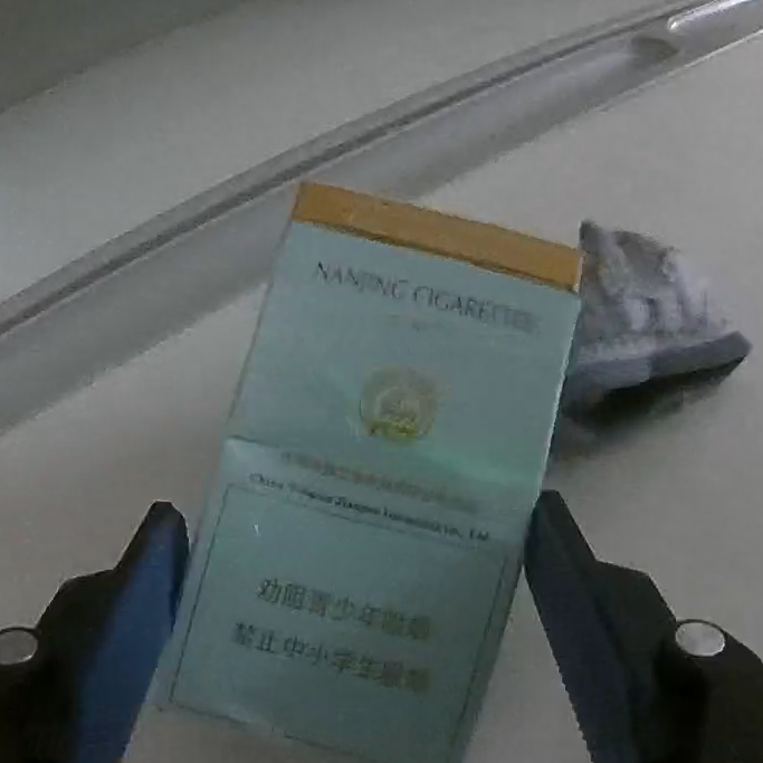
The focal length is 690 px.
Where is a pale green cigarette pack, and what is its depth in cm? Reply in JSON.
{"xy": [380, 475], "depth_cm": 11.5}
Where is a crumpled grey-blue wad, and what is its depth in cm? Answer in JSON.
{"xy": [654, 318], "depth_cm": 14.7}
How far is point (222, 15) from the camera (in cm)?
35.1
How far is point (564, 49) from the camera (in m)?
0.283
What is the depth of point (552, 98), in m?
0.258
